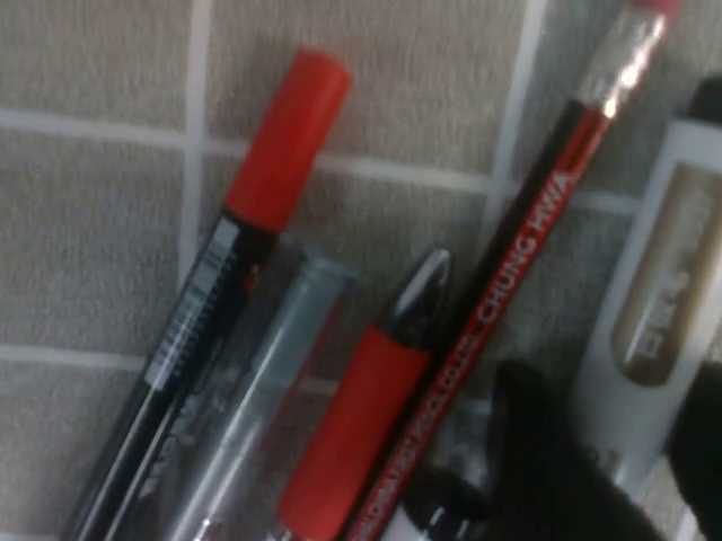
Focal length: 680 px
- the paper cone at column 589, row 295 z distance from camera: Paper cone not found.
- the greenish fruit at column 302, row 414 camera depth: Not in the image.
- the barrel at column 659, row 282 z distance from camera: 98mm.
